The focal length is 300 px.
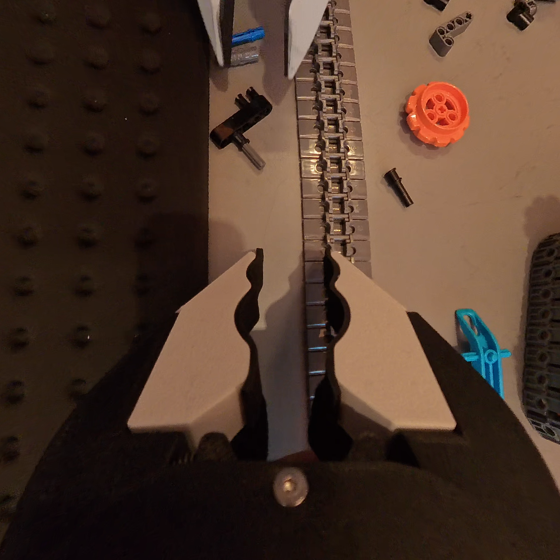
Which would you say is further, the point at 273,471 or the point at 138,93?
the point at 138,93

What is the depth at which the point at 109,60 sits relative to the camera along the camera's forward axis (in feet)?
0.484

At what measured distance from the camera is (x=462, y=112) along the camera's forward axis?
0.575 ft

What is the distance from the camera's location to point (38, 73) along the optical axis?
143mm

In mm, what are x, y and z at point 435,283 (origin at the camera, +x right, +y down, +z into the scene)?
(92, 2, 171)

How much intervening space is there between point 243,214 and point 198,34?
0.321 ft

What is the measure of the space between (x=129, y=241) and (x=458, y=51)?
0.237 meters

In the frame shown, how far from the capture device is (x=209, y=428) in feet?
0.214

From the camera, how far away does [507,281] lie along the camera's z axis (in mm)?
176

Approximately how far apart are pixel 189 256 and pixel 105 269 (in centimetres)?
3.6

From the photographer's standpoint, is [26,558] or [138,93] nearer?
[26,558]

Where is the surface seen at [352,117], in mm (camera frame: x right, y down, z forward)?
(44, -98, 178)

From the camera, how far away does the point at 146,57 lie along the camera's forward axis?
14.9 centimetres

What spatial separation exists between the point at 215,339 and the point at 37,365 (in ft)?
0.309

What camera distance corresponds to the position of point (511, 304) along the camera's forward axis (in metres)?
0.174

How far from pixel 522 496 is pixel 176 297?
12.9cm

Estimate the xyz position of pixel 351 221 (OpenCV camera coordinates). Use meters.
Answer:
(0.041, -0.034, 0.169)

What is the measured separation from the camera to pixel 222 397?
0.068 m

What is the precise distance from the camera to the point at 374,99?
183 millimetres

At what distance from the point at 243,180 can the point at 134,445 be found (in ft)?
0.457
